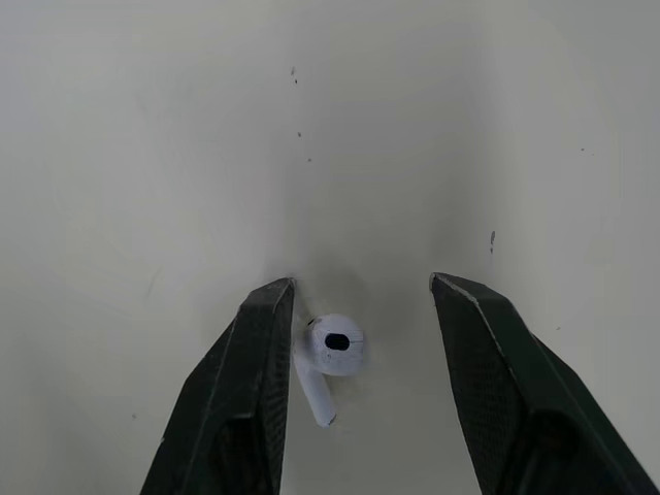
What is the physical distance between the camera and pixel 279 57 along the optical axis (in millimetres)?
95

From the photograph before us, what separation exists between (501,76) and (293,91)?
52 mm

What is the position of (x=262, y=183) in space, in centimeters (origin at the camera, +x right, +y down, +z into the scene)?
(-1.7, -1.7, 10.0)

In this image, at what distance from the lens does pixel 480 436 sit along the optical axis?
0.241ft

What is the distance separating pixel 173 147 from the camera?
97 millimetres

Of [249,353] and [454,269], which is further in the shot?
[454,269]

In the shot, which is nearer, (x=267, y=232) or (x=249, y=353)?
(x=249, y=353)

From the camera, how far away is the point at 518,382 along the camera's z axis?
6.2 centimetres

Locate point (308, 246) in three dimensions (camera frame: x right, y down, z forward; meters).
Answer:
(-0.006, -0.001, 0.103)

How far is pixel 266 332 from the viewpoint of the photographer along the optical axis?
7.3 centimetres

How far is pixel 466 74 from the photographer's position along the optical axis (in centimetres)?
9.8

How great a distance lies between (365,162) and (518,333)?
2.11 inches

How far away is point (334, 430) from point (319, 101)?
0.281 ft

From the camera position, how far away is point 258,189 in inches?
3.94

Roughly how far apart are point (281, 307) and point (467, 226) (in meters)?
0.054

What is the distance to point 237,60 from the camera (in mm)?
94

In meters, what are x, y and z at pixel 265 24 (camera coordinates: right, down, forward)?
(-0.016, -0.053, 0.093)

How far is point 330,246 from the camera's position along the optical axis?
10.3 cm

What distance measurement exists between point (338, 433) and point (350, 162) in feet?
0.236

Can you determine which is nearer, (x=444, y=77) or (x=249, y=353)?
(x=249, y=353)
